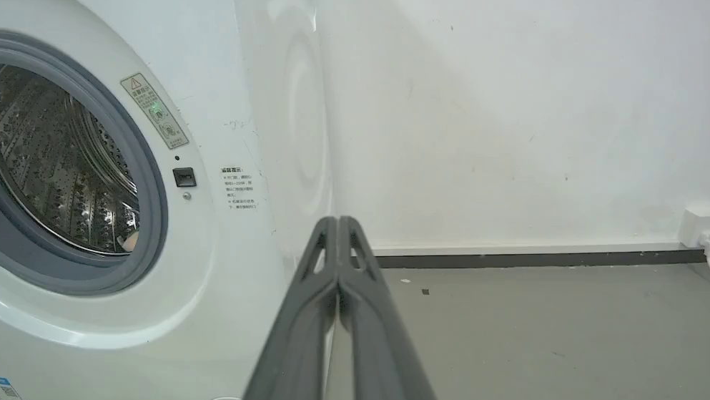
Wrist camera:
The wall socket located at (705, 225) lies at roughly 0.864m from the camera.
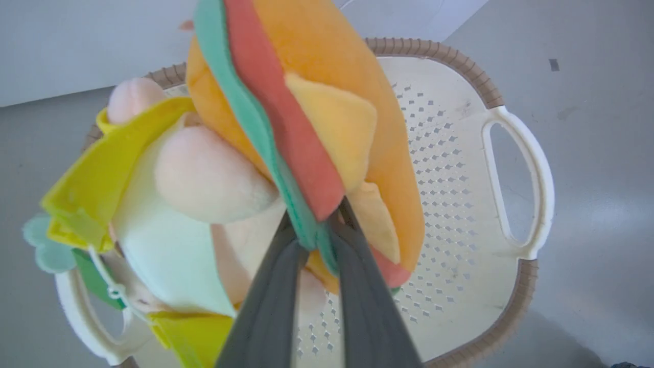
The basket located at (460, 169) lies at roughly 0.238m from the camera.
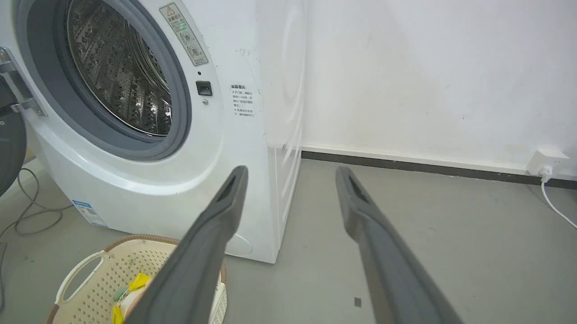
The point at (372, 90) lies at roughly 0.772m from the camera.
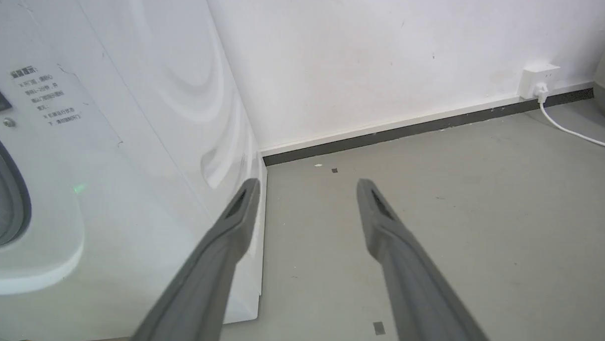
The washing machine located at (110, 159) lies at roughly 0.220m from the camera.
